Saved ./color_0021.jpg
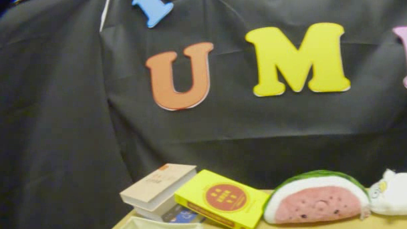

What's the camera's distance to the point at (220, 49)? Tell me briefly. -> Maybe 86.4 centimetres.
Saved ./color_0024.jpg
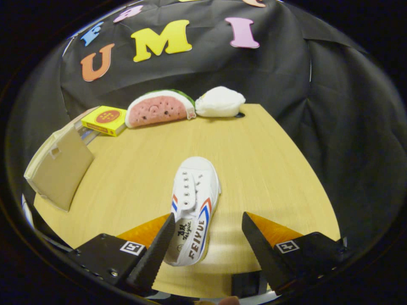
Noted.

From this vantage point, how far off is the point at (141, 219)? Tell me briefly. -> Around 20.1 centimetres.
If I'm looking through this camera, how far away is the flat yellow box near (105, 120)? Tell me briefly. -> Depth: 51.5 centimetres.
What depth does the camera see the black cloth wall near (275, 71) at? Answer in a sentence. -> The black cloth wall near (275, 71) sits about 58.0 centimetres away.
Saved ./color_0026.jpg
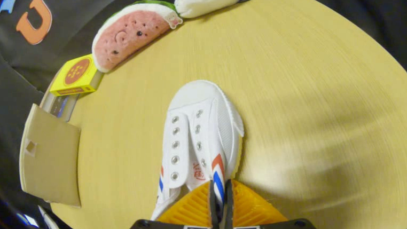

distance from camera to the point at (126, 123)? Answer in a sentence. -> The camera is 29.8 centimetres from the point at (126, 123).
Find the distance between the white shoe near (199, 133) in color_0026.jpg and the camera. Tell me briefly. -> Roughly 15.9 centimetres.
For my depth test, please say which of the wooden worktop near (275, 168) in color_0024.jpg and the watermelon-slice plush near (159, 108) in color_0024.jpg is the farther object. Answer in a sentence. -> The watermelon-slice plush is farther.
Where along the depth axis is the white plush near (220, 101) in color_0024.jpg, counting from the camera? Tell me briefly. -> Roughly 44.6 centimetres from the viewpoint.
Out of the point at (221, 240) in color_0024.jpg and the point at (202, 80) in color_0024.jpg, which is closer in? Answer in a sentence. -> The point at (221, 240) in color_0024.jpg is closest.
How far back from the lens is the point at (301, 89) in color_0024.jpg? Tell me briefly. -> Looks like 60.7 centimetres.
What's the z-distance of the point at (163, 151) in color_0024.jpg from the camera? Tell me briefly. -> 38.0 centimetres, roughly.
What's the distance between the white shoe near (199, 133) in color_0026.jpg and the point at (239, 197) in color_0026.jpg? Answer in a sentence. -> It's about 7.5 centimetres.
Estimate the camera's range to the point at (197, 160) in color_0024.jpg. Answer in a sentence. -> The camera is 27.0 centimetres from the point at (197, 160) in color_0024.jpg.
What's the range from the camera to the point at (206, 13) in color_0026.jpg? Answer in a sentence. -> I'd estimate 36.9 centimetres.
